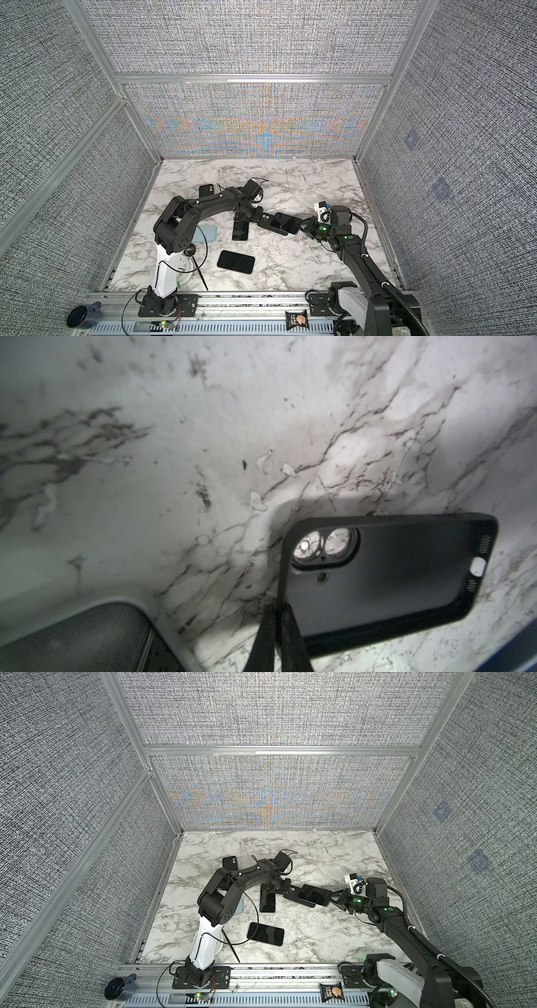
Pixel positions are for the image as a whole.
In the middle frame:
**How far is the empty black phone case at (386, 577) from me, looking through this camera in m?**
0.112 m

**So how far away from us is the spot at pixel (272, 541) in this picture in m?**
0.088 m

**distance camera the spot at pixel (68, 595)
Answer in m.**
0.068 m

